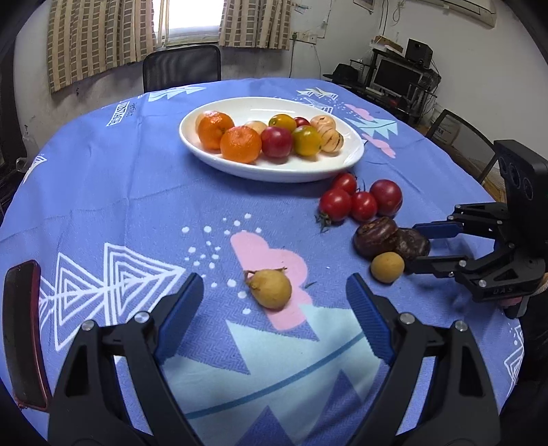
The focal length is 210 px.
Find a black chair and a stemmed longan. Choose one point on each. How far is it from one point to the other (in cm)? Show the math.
Black chair: pixel (181, 67), depth ≈ 79.3 cm
Stemmed longan: pixel (270, 289), depth ≈ 12.3 cm
Difference across the image ≈ 93.2 cm
Depth difference = 79.3 - 12.3 = 67.0 cm
Straight-line distance = √(difference across the image² + depth difference²) = √(93.2² + 67.0²) = 114.8 cm
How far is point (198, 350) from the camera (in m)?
0.105
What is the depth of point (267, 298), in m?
0.122
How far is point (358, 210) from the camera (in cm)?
18.9
